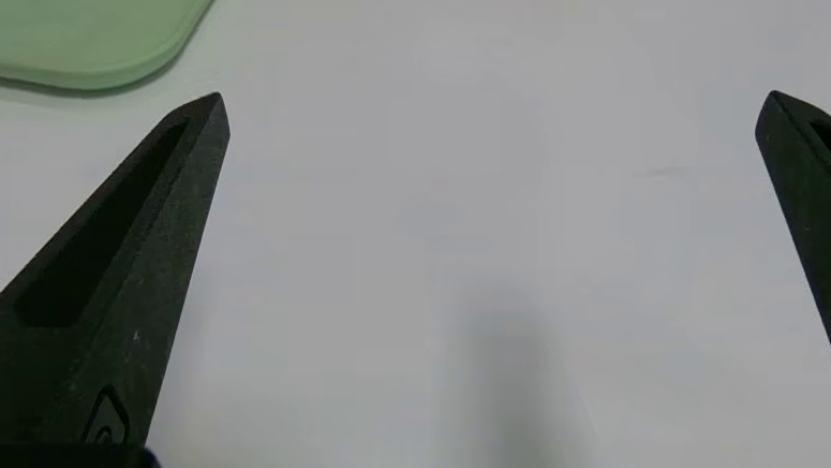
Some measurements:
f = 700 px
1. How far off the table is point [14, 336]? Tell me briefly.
Measured up from the table, point [14, 336] is at 11.1 cm.
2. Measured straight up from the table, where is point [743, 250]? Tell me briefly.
Point [743, 250] is 0.0 cm above the table.
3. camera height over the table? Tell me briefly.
The camera is 17.8 cm above the table.
